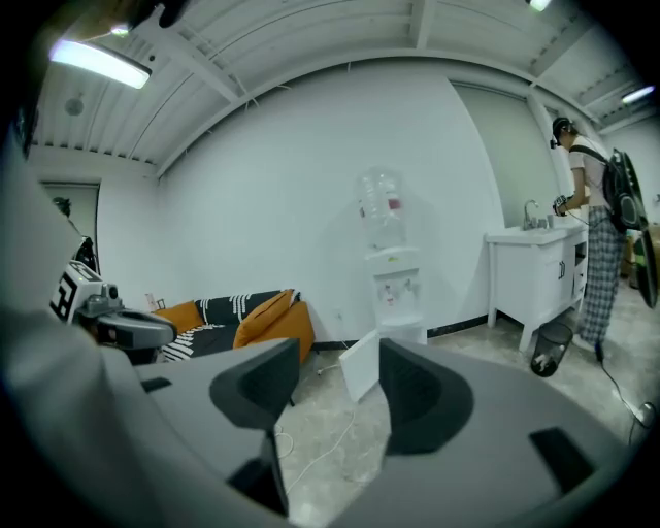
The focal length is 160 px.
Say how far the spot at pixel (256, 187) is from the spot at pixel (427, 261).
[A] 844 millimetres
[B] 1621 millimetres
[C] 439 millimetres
[B] 1621 millimetres

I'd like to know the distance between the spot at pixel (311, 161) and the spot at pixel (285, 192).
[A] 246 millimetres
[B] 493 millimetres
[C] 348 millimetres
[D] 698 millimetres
[C] 348 millimetres

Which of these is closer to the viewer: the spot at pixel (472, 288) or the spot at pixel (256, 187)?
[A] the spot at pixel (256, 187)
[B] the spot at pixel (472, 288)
[B] the spot at pixel (472, 288)

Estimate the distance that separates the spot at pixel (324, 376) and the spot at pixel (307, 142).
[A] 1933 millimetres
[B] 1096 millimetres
[A] 1933 millimetres

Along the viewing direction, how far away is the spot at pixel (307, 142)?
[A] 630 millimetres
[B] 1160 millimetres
[B] 1160 millimetres

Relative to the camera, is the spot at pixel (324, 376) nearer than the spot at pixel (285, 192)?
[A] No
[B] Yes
[B] Yes

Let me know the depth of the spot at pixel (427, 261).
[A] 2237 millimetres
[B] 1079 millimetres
[B] 1079 millimetres

